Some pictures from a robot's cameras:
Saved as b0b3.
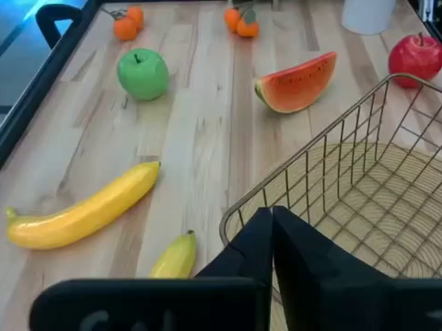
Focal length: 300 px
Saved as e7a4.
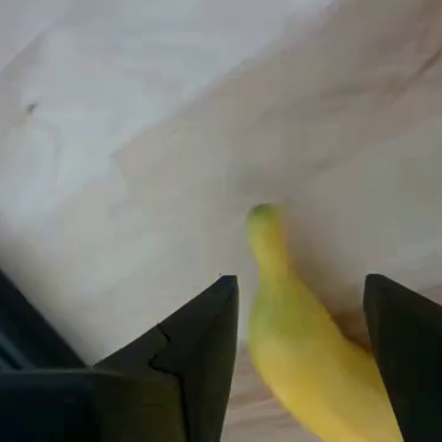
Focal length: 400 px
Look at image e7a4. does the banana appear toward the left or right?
Right.

